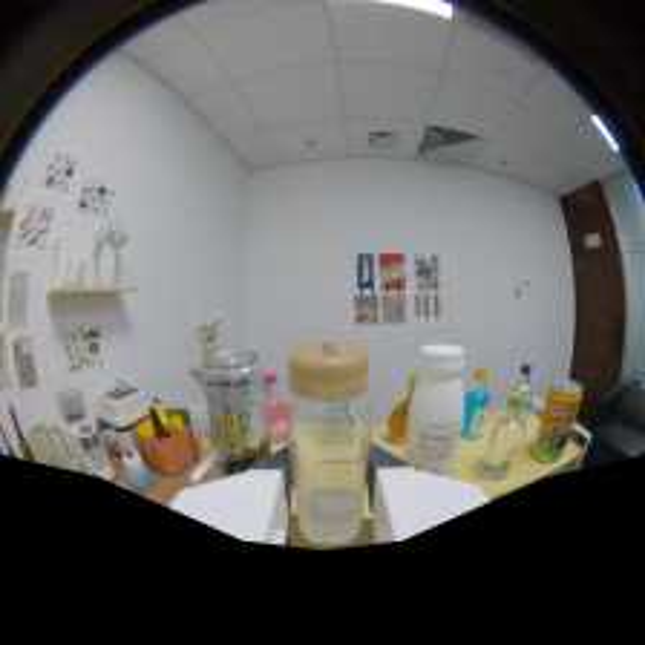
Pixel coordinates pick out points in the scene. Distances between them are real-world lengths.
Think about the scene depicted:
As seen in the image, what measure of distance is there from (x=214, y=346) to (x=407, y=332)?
1.445 meters

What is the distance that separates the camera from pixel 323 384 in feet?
0.288

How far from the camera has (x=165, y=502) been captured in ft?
1.471

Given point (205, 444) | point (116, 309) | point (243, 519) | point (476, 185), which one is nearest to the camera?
point (243, 519)

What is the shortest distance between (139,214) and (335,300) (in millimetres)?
1543

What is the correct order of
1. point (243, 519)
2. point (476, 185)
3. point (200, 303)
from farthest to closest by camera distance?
point (476, 185) > point (200, 303) > point (243, 519)

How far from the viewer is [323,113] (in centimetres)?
126.1

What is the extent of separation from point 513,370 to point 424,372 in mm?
2437

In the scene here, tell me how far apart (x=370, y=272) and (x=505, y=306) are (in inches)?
51.08

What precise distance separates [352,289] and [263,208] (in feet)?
3.511

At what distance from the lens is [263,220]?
6.676 feet

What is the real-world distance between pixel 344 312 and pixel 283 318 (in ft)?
1.652

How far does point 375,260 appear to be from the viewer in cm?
194.5

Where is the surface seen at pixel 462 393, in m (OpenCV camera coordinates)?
(0.118, 0.058, 0.185)

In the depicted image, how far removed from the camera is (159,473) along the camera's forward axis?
573mm

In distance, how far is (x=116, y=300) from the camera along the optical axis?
762mm

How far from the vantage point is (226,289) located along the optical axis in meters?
1.764

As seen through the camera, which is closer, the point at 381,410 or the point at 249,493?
the point at 249,493

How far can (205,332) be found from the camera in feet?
4.459

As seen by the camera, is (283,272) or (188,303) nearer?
(188,303)

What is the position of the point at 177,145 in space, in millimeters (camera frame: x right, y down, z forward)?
(-837, -1030, 964)

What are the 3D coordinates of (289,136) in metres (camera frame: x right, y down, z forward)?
(-0.259, -1.461, 1.539)
